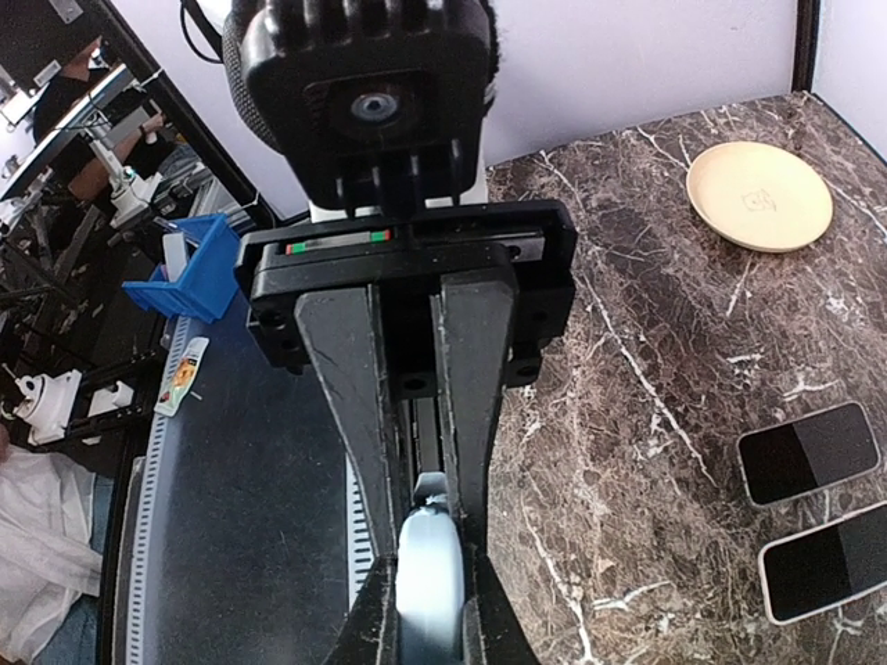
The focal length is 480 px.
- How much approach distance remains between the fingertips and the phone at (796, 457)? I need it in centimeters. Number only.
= 19.4
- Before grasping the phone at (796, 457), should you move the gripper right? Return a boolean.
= True
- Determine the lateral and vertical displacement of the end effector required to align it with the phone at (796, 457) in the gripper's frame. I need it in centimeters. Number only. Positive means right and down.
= 33.4, 16.0
